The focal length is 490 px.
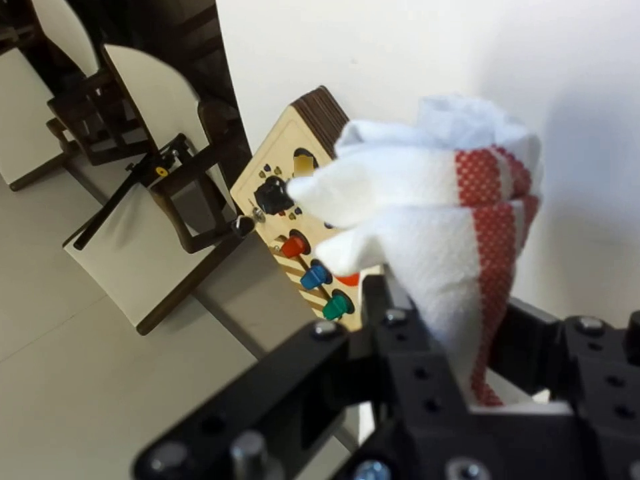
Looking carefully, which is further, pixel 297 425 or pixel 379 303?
pixel 379 303

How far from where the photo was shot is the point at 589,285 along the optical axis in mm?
240

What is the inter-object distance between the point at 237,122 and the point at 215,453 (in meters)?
1.183

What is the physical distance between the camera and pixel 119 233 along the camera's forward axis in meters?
1.635

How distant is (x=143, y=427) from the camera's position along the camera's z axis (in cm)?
138.1

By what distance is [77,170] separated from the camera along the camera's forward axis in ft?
6.807

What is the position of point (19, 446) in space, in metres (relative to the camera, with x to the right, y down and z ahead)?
(-0.802, 0.551, 1.329)

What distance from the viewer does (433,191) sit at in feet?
0.424

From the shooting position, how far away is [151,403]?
56.06 inches

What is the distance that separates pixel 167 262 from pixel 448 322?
5.096ft

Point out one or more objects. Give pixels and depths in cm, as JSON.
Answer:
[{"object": "folded towel", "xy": [433, 227], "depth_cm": 12.7}]

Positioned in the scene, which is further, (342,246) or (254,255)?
(254,255)

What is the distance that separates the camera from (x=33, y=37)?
2.157 metres

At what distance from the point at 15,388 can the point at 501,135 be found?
1658 millimetres

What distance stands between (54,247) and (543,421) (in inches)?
77.76

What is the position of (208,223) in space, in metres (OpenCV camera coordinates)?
(-0.314, -0.048, 1.390)

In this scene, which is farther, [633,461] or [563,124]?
[563,124]

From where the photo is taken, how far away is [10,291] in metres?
1.652
